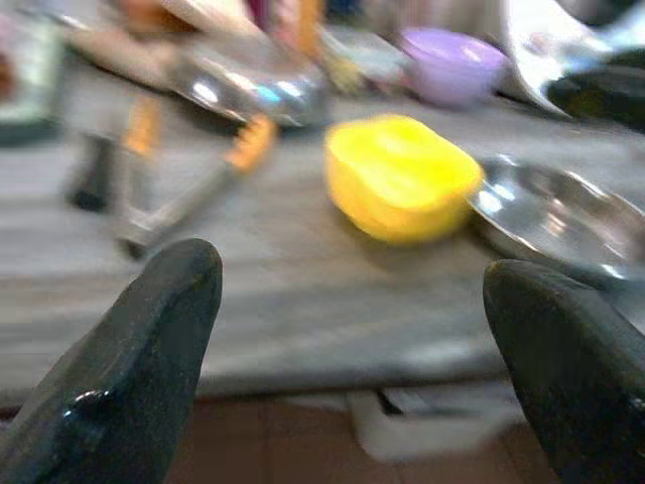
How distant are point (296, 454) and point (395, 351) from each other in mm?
763

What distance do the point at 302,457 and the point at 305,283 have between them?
75.1cm

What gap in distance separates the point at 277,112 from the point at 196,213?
0.141 metres

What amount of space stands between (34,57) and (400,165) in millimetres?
387

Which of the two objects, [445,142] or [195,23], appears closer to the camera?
[445,142]

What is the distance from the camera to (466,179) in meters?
0.299

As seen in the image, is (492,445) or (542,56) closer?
(542,56)

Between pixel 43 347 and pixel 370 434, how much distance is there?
0.760m

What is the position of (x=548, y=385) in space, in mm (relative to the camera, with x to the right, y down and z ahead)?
(41, 26, 75)

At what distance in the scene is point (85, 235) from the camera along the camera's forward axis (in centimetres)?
25.0

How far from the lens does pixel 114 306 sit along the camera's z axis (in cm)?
6.9

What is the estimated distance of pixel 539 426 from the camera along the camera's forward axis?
0.077 m

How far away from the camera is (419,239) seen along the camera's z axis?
0.897 feet

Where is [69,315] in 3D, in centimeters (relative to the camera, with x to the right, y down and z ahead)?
(-13.0, 3.7, 20.6)

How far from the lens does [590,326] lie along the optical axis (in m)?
0.069

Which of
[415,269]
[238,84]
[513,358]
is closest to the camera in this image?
[513,358]

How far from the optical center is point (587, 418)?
0.066 meters

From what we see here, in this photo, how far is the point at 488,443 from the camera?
92.2 cm

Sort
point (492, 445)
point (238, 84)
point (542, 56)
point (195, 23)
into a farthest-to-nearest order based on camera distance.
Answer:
point (492, 445) → point (542, 56) → point (195, 23) → point (238, 84)

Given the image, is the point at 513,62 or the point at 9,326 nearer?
the point at 9,326

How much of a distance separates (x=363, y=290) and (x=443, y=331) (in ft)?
0.169

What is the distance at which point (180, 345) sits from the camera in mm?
73

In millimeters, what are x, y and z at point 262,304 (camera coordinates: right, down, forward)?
(-35, 34, 229)
